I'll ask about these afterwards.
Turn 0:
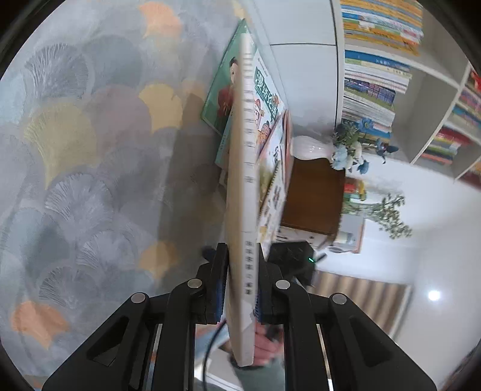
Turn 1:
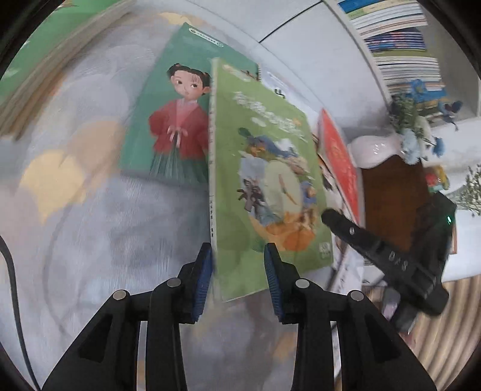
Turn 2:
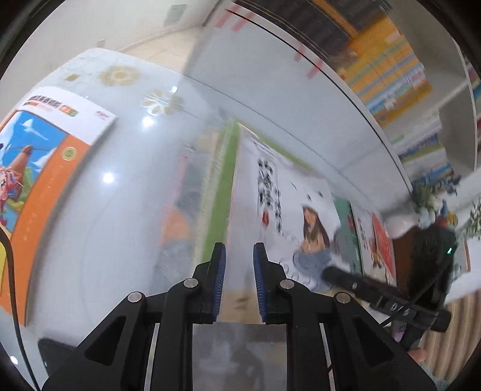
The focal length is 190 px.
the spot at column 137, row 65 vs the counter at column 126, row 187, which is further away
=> the spot at column 137, row 65
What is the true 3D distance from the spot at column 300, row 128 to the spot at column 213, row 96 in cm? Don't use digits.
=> twenty-one centimetres
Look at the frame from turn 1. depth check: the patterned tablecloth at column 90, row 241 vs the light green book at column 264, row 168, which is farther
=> the light green book
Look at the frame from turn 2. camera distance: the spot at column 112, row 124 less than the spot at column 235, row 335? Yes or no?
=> no
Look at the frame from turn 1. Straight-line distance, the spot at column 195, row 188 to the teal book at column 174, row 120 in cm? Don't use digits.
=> five centimetres
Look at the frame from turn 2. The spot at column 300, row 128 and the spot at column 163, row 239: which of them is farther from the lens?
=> the spot at column 300, row 128
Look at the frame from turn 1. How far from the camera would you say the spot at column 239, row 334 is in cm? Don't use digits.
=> thirteen centimetres
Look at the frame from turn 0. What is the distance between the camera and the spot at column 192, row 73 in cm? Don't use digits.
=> fifteen centimetres
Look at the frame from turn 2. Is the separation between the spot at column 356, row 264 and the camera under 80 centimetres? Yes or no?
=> yes
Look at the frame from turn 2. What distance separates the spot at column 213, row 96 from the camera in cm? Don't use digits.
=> thirty-one centimetres
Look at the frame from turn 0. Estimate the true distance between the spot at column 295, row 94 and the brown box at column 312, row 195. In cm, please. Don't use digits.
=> forty centimetres
